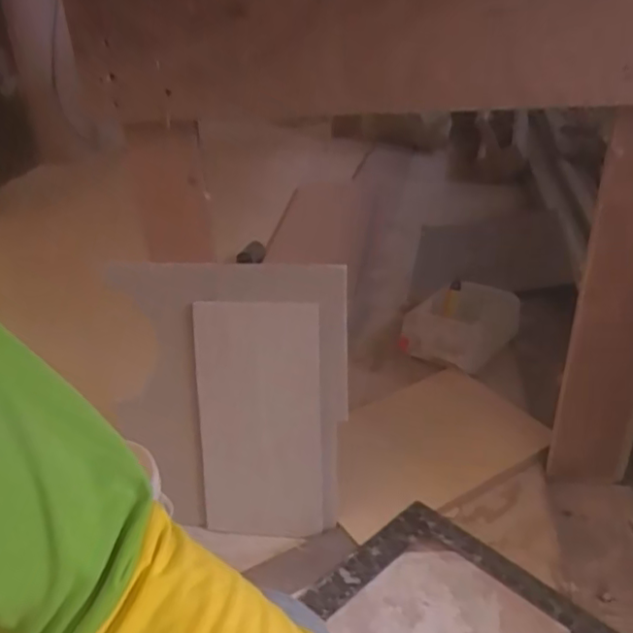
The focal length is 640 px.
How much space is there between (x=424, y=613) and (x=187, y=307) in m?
0.537

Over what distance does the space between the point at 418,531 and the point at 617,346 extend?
41.5 centimetres

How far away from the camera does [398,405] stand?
48.75 inches

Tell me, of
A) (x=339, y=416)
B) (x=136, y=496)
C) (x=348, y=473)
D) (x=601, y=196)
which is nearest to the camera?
(x=136, y=496)

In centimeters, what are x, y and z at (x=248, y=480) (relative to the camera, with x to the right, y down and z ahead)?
(-10.7, 25.7, 101.1)

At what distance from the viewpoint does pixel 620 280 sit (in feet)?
3.010

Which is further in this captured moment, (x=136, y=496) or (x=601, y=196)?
(x=601, y=196)

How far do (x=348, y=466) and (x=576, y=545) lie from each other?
36.3 cm

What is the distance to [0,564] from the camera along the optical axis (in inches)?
10.44

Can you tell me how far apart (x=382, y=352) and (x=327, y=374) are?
0.490 meters

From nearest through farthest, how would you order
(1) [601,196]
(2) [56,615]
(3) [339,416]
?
1. (2) [56,615]
2. (1) [601,196]
3. (3) [339,416]

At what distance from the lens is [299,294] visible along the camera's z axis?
91.2 centimetres

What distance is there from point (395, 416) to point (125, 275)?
0.544 m

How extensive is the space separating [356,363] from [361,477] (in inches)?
16.44

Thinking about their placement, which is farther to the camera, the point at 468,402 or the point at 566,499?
the point at 468,402

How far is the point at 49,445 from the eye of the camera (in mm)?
295

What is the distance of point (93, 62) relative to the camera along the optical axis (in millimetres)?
831

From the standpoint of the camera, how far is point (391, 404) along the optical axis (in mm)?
1255

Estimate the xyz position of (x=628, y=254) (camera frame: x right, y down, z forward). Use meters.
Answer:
(0.430, -0.085, 0.887)

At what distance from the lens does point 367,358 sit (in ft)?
4.661

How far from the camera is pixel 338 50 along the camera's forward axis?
673 millimetres

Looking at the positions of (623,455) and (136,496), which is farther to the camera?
(623,455)

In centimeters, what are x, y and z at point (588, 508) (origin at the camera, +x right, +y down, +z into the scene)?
(42.4, 29.8, 100.2)
